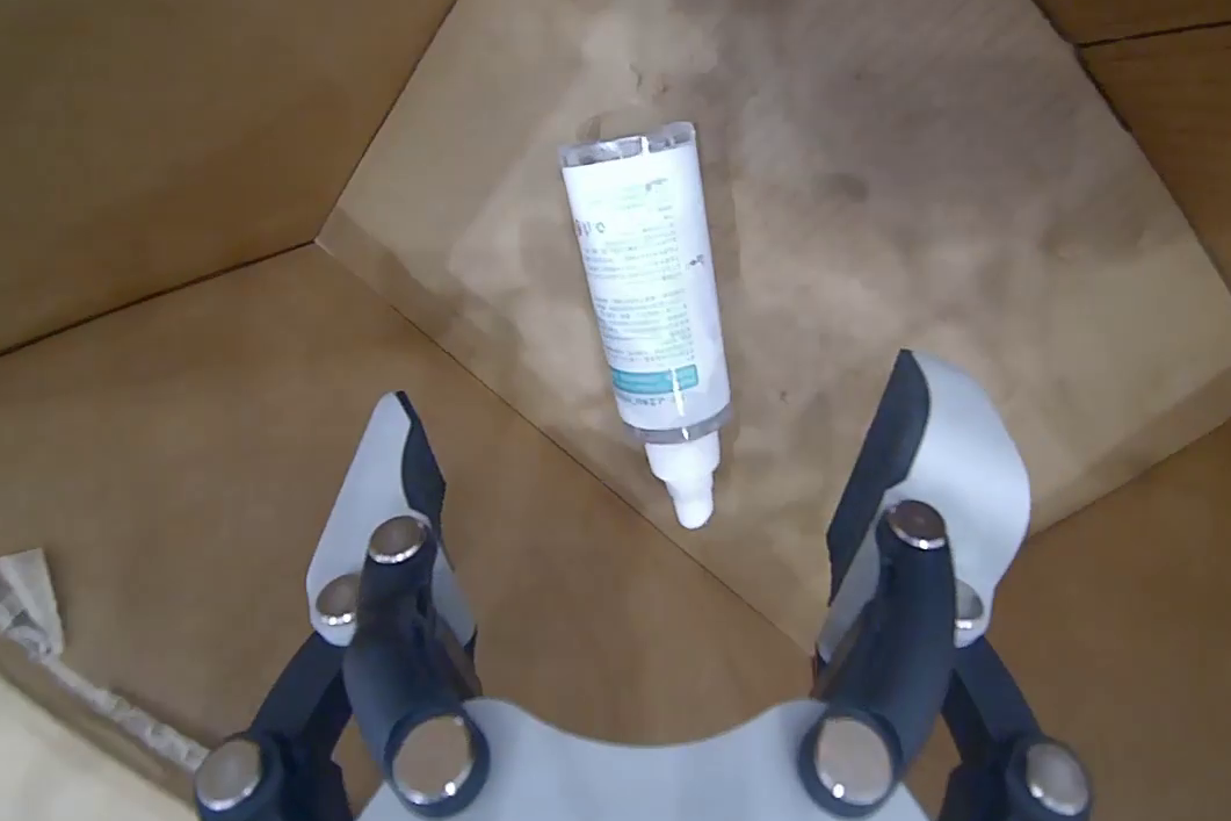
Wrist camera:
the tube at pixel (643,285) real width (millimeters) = 38
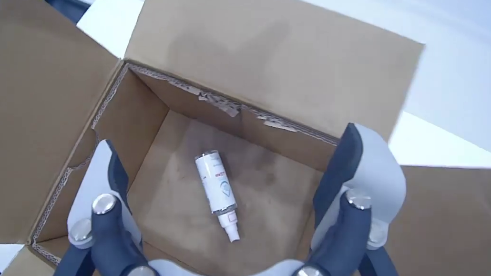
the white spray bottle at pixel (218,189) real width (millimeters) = 37
